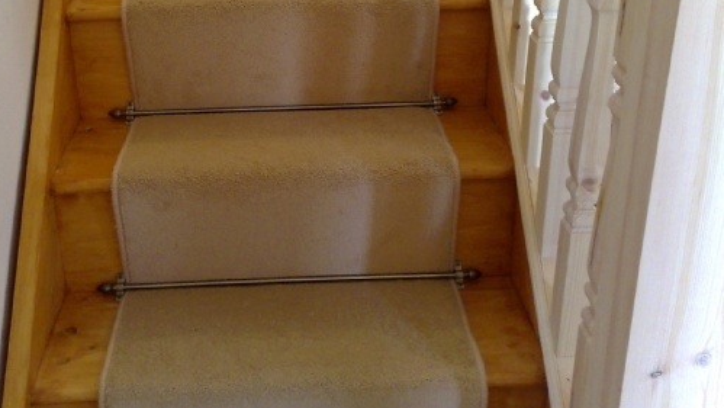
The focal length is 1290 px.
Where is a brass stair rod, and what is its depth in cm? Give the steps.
Position in the image: (288, 280)
Edges: (99, 289), (479, 275)
Apparent span = sqrt((479 - 99)^2 + (289 - 275)^2) = 380 px
Physical span: about 68.9 cm
Depth = focal length * physical span / apparent span = 1290 * 68.9 / 380 = 233.9 cm
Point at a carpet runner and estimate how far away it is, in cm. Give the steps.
Position in the image: (280, 35)
Edges: (126, 41), (434, 29)
Apparent span = sqrt((434 - 126)^2 + (41 - 29)^2) = 308 px
Physical span: about 58.6 cm
Depth = focal length * physical span / apparent span = 1290 * 58.6 / 308 = 245.4 cm
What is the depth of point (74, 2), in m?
2.457
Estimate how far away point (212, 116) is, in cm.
248.4
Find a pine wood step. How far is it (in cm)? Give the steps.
Position in the image: (109, 138)
Edges: (57, 204), (514, 190)
Apparent span = sqrt((514 - 57)^2 + (204 - 190)^2) = 457 px
Physical span: about 82.5 cm
Depth = focal length * physical span / apparent span = 1290 * 82.5 / 457 = 232.9 cm
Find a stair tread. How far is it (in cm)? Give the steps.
Position in the image: (97, 325)
Edges: (45, 352), (533, 334)
Apparent span = sqrt((533 - 45)^2 + (352 - 334)^2) = 488 px
Physical span: about 83.5 cm
Depth = focal length * physical span / apparent span = 1290 * 83.5 / 488 = 220.7 cm
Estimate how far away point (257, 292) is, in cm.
233.6
